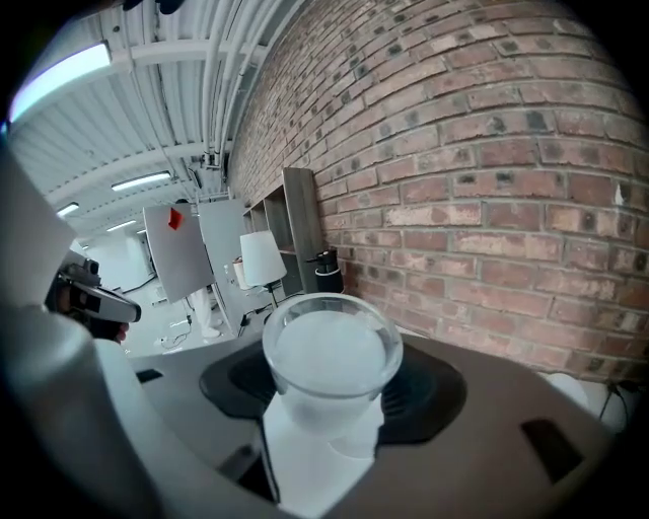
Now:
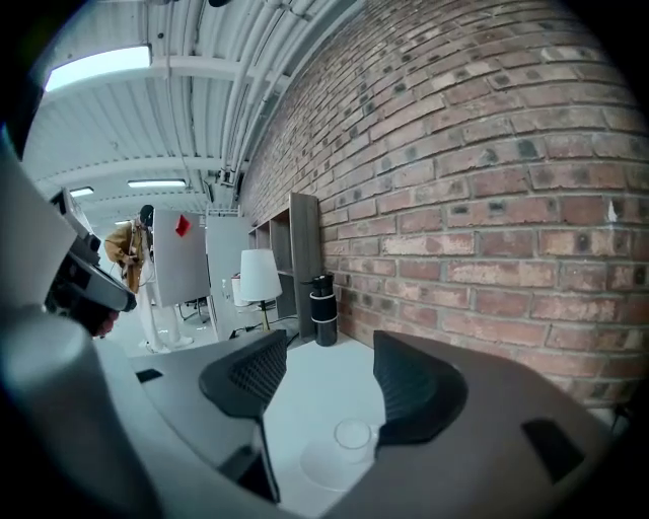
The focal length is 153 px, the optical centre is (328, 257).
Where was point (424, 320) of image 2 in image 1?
[431, 290]
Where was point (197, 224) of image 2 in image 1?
[189, 214]
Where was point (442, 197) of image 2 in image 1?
[448, 165]
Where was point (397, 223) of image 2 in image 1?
[400, 193]
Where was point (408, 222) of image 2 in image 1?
[412, 192]
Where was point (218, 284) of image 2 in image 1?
[220, 270]
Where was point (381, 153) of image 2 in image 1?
[379, 119]
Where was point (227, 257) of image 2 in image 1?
[225, 243]
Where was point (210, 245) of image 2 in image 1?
[206, 233]
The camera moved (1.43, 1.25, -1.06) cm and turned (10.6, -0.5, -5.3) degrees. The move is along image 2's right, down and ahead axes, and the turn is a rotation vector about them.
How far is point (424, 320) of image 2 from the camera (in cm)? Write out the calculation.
In image 1: (431, 290)
Lens distortion: too large to triangulate
Depth ≈ 33.4 cm
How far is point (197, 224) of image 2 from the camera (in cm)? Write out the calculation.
In image 1: (189, 214)
Lens distortion: too large to triangulate
Depth ≈ 121.7 cm
